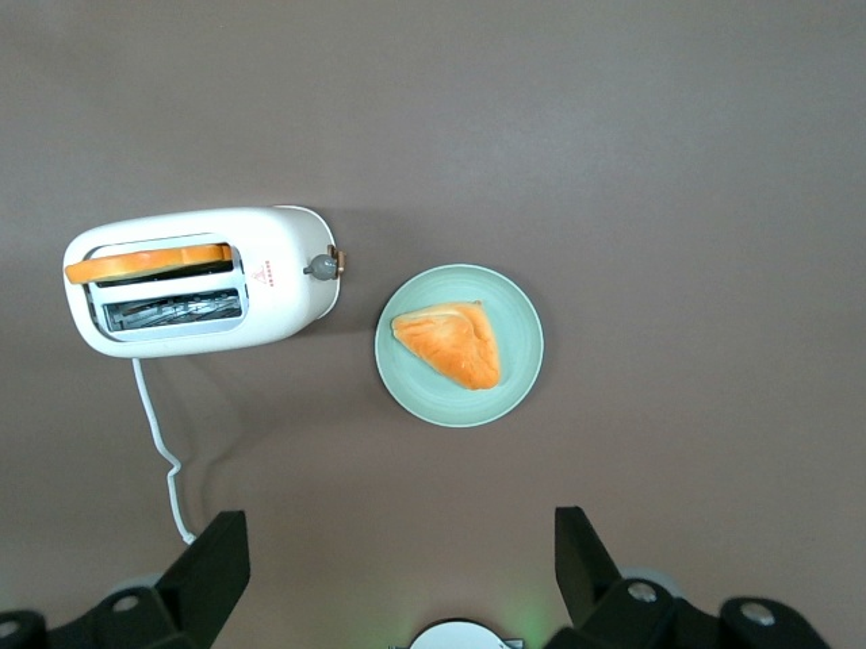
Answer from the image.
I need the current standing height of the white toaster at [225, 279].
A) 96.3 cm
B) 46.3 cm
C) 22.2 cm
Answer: C) 22.2 cm
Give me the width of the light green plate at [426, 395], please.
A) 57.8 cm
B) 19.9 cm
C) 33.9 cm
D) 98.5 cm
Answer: B) 19.9 cm
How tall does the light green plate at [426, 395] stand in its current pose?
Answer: 1.7 cm
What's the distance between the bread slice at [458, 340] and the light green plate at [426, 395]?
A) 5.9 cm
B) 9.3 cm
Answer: B) 9.3 cm
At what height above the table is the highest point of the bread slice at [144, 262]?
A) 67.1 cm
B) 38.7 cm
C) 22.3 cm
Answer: C) 22.3 cm
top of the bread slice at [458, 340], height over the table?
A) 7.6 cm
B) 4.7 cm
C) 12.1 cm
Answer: B) 4.7 cm
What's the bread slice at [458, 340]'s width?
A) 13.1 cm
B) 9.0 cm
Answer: B) 9.0 cm
